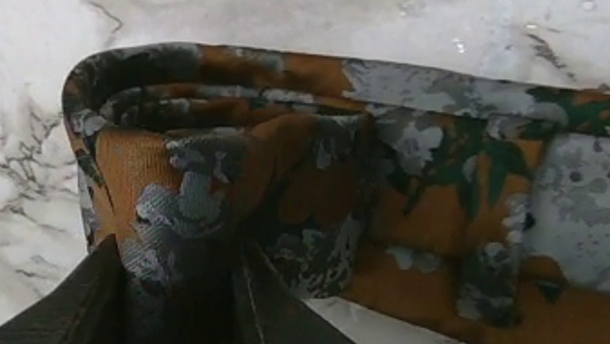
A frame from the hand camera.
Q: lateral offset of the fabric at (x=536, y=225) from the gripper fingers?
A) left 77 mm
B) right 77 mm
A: B) right 77 mm
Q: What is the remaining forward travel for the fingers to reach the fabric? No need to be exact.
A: 6 mm
